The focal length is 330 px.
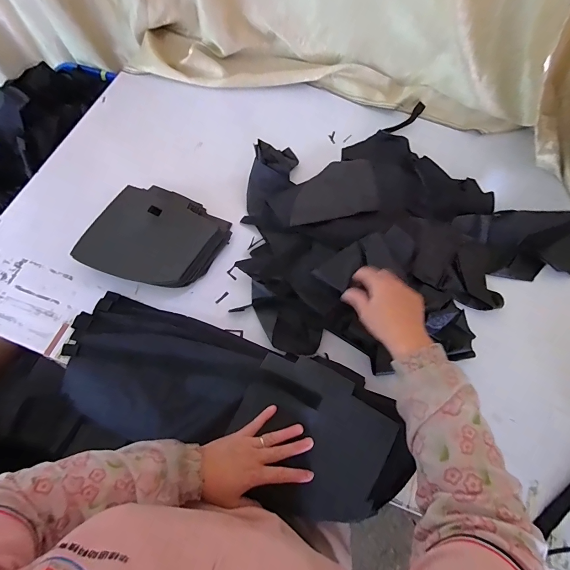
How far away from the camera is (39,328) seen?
602 mm

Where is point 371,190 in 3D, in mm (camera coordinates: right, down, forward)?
(166, -183, 636)

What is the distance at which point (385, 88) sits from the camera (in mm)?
802

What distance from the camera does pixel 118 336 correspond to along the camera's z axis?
1.882ft

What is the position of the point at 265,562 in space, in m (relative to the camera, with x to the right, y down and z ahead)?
(-0.018, 0.255, 0.302)

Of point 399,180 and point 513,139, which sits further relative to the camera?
point 513,139

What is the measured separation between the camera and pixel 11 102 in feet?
3.04

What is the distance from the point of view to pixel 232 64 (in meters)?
0.88

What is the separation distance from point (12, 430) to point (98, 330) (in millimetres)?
597

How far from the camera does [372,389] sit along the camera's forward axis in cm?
54.4

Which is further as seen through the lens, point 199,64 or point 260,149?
point 199,64

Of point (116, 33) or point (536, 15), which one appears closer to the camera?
point (536, 15)

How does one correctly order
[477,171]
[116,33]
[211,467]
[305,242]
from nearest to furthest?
[211,467] < [305,242] < [477,171] < [116,33]

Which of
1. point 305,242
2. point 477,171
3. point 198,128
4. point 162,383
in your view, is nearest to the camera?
point 162,383

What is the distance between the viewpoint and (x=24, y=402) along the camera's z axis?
91.0 cm

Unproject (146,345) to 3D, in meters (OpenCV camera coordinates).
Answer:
(-0.237, 0.105, 0.564)

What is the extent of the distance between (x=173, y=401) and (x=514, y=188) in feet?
2.54

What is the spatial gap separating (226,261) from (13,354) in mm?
846

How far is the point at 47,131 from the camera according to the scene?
0.96m

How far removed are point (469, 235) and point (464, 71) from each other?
0.35 metres

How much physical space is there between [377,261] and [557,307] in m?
0.33

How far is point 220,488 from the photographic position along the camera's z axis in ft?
1.41

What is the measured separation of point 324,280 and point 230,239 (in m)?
0.21
